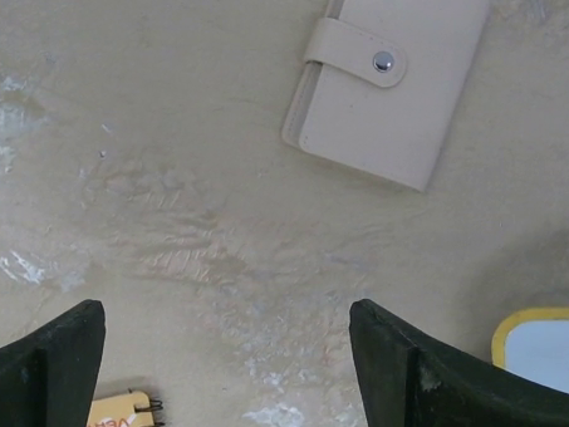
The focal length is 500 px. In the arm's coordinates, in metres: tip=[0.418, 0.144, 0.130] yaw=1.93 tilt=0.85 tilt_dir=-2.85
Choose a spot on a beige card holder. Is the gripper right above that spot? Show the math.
Beige card holder: at (391, 50)
Where the gripper would land: (212, 279)
Offset right in the picture ≈ 0.087 m
Offset up in the picture ≈ 0.113 m
Picture right, in the arm's axes = (cos(yaw), sin(yaw)) = (cos(1.93), sin(1.93)) = (-0.352, 0.936)
Picture up, in the arm's axes = (-sin(yaw), cos(yaw)) = (-0.936, -0.352)
Move = offset right × picture right + offset up × picture up = 0.087 × (-0.352, 0.936) + 0.113 × (-0.936, -0.352) = (-0.136, 0.042) m
Target = tip + move = (0.418, 0.144) + (-0.136, 0.042) = (0.282, 0.186) m
Distance to move = √((-0.136)² + 0.042²) = 0.142 m
Lined up (within 0.02 m)? 0.142 ≥ 0.02, so no
